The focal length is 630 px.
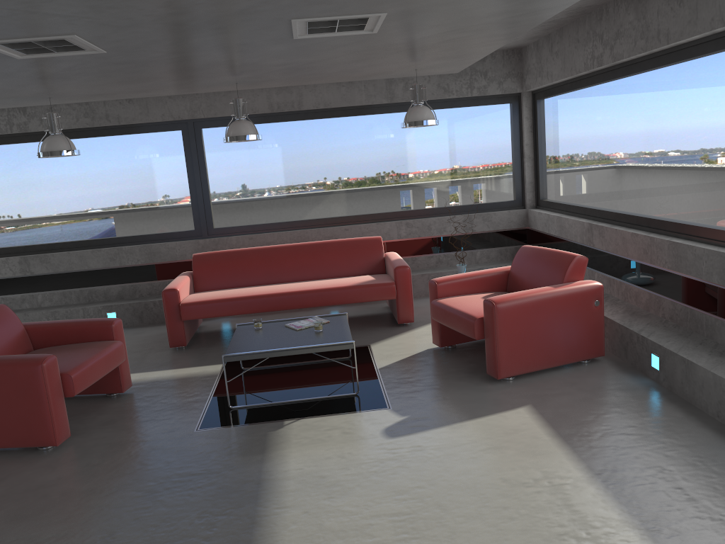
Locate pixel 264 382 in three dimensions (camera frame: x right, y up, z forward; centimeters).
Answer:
(-84, -95, 538)

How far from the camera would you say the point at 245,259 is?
7260mm

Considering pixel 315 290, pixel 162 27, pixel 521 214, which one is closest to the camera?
pixel 162 27

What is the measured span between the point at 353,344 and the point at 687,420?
91.6 inches

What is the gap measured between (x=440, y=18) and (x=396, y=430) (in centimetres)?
270

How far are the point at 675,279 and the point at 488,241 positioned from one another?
11.3 ft

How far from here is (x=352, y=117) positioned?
26.3 feet

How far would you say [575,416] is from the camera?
13.8 ft

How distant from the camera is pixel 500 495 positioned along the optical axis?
131 inches

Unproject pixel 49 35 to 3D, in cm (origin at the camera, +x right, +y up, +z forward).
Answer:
(-176, 133, 353)

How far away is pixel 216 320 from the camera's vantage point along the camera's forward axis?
25.4ft

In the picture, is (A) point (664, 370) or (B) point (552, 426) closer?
(B) point (552, 426)

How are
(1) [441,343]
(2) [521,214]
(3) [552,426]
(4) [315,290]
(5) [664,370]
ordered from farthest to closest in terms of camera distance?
1. (2) [521,214]
2. (4) [315,290]
3. (1) [441,343]
4. (5) [664,370]
5. (3) [552,426]

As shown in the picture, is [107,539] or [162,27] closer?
[107,539]

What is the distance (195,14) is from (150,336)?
15.5ft

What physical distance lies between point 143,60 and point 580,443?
3955 mm

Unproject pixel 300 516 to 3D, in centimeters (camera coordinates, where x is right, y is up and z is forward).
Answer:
(-33, -129, 330)

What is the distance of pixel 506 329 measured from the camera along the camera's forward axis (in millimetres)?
4812

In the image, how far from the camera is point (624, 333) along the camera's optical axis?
511cm

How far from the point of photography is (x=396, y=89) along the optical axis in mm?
7867

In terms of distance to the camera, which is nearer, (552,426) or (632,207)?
(552,426)

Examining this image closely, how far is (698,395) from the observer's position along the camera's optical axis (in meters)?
4.16

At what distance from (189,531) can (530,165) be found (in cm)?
642
